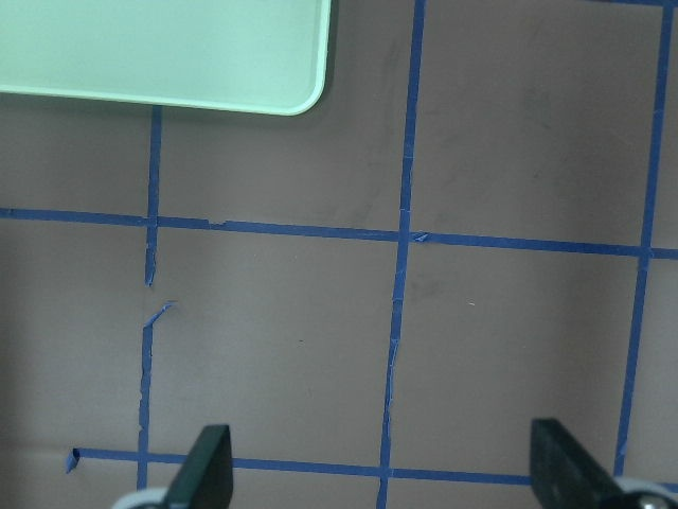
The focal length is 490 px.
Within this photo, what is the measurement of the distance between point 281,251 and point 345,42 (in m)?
0.21

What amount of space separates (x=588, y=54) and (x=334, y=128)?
251 millimetres

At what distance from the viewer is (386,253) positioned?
48.1 centimetres

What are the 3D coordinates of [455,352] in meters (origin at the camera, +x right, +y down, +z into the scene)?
(0.114, 0.096, 0.490)

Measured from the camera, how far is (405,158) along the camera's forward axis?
0.47 m

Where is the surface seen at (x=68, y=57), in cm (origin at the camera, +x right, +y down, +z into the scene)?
(-25.7, -18.7, 46.2)

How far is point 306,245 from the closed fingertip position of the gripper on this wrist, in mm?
330

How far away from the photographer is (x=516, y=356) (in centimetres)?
49.0

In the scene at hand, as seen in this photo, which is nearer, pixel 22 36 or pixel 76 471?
pixel 22 36

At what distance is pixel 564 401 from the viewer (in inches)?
19.46

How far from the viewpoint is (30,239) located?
477mm

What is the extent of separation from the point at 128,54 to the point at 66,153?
0.11 m

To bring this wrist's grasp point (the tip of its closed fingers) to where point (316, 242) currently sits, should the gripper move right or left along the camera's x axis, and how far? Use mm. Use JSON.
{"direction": "left", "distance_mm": 36}

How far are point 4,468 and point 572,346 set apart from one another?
1.927 feet

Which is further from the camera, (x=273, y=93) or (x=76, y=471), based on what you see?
(x=76, y=471)

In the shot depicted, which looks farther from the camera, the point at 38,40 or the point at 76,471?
the point at 76,471

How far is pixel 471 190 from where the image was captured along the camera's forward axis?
47.6 cm

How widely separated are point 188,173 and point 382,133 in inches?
7.52

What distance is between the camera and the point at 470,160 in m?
0.47

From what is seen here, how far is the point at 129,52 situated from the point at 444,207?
1.091 ft

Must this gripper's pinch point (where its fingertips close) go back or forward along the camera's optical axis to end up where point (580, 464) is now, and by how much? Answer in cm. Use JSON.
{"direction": "back", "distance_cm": 4.2}

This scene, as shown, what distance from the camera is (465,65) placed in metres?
0.47

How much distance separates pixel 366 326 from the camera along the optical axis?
1.598 ft

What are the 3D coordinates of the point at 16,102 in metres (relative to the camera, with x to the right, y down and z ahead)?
(-0.309, -0.147, 0.466)

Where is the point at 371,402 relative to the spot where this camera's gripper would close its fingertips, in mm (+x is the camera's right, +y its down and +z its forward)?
(19, 89, 333)
